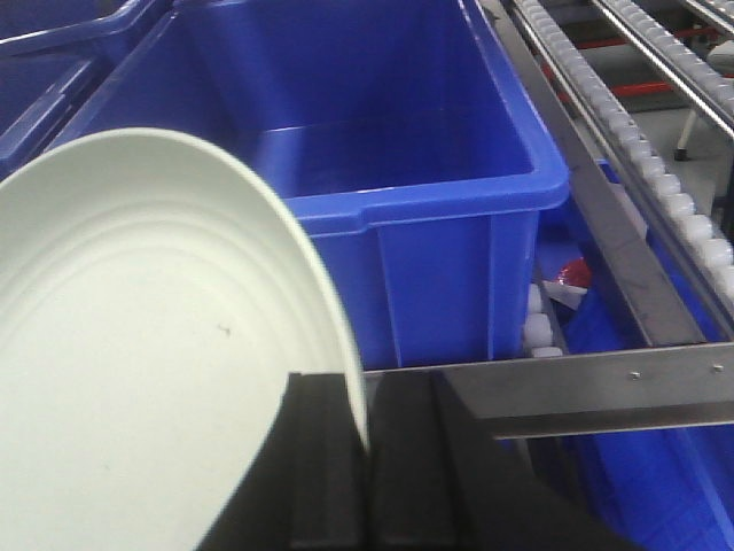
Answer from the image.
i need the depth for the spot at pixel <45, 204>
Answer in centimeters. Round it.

Estimated at 19 centimeters.

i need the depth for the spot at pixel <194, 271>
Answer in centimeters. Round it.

Estimated at 18 centimeters.

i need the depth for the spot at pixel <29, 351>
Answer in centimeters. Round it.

Estimated at 21 centimeters.

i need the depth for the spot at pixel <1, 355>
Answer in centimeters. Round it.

Estimated at 21 centimeters.

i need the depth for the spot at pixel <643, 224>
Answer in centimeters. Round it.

Estimated at 57 centimeters.

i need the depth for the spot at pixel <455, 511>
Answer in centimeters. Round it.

Estimated at 8 centimeters.

